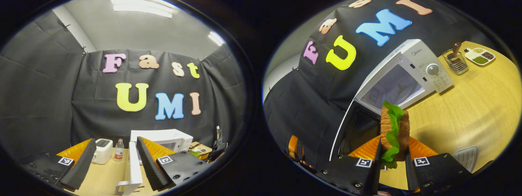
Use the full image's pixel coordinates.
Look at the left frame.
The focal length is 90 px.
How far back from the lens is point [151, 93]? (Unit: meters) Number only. 0.932
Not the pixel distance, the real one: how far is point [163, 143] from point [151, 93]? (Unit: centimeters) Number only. 60.6
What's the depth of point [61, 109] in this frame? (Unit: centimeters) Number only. 63.7
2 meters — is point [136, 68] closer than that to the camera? yes
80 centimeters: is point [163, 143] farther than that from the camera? no
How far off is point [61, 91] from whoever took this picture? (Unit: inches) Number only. 26.0
